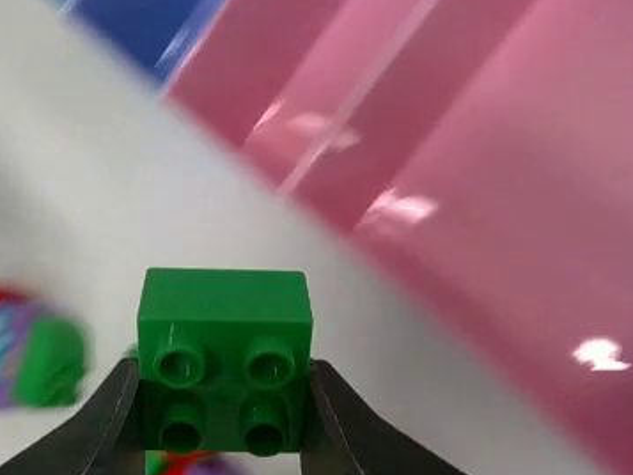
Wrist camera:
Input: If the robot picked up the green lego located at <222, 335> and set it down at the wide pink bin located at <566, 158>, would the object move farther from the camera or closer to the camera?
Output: Farther.
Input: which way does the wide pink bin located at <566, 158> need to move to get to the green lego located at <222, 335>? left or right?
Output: Left.
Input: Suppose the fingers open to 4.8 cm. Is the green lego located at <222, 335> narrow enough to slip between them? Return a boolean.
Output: True
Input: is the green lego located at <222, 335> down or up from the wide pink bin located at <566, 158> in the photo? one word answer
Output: Down.
